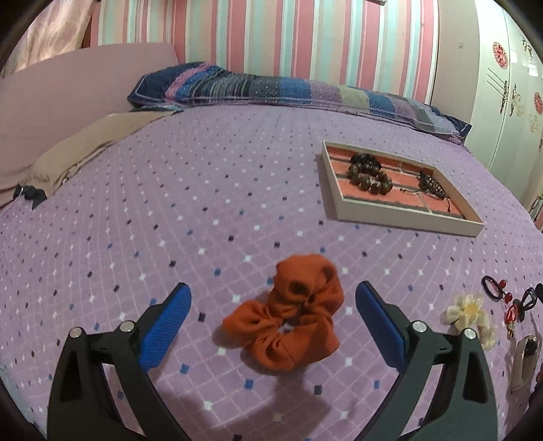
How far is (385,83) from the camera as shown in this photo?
1.247 m

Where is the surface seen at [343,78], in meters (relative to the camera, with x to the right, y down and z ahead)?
(0.572, -1.146, 1.307)

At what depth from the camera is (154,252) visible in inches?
8.48

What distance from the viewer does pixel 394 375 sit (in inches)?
4.77

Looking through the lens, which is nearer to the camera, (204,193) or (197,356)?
(197,356)

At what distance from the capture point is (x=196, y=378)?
12.2 centimetres

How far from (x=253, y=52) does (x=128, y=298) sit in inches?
70.43

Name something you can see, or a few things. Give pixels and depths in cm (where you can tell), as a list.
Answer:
- orange scrunchie [288, 315]: 14.4 cm
- brick-patterned tray [404, 219]: 26.3 cm
- wooden bead bracelet [370, 178]
- striped pillow [272, 88]: 93.0 cm
- tan cloth [85, 149]

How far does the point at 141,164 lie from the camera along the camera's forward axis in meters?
0.406

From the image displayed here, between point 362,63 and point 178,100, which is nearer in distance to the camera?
point 178,100

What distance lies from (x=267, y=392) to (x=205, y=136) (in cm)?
59.7

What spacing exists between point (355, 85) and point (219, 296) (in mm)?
1789

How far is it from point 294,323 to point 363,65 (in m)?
1.827

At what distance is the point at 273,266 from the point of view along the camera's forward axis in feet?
0.704

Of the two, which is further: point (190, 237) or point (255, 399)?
point (190, 237)

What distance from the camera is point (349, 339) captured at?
0.154m

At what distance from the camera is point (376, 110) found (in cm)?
90.7

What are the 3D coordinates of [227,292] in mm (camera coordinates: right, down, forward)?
(-41, 66, 185)
